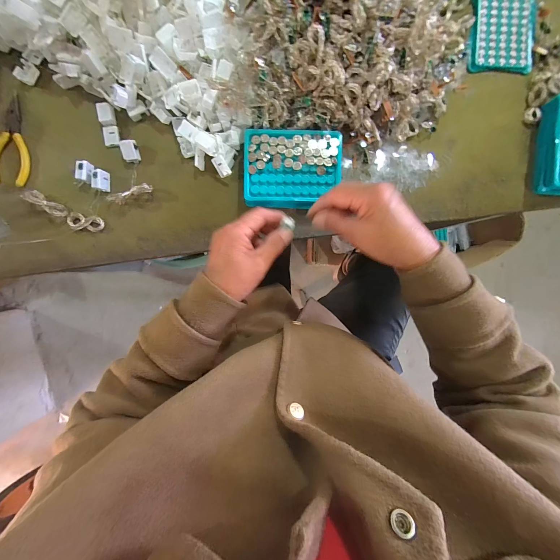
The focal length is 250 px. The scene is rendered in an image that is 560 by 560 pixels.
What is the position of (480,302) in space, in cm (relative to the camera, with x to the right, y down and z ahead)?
(18.9, 2.1, 23.3)

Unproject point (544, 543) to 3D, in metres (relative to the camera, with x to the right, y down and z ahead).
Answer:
(0.144, 0.144, 0.135)

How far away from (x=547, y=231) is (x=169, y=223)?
1464 millimetres

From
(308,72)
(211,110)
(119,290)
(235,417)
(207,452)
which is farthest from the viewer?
(119,290)

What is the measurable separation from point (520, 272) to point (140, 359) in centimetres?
151.1

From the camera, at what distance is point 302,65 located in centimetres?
30.2

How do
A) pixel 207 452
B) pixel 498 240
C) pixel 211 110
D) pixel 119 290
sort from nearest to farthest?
pixel 207 452 → pixel 211 110 → pixel 498 240 → pixel 119 290

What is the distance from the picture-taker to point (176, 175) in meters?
0.361

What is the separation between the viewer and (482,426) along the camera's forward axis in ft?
0.745

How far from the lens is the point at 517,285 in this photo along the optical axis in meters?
1.126

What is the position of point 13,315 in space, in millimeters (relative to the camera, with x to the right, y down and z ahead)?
(-996, 133, 924)

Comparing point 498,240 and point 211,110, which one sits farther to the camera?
point 498,240

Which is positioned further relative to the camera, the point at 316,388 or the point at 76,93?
the point at 76,93

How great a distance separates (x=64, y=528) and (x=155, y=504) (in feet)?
0.148

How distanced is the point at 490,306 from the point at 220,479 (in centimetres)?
27.7

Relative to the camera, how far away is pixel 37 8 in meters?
0.284

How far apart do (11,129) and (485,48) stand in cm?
67.1

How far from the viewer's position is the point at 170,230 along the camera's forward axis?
35.9 centimetres

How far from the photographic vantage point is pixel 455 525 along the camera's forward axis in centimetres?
15.1

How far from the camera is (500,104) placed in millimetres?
366

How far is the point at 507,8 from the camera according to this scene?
356mm

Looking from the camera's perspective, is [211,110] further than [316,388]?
Yes
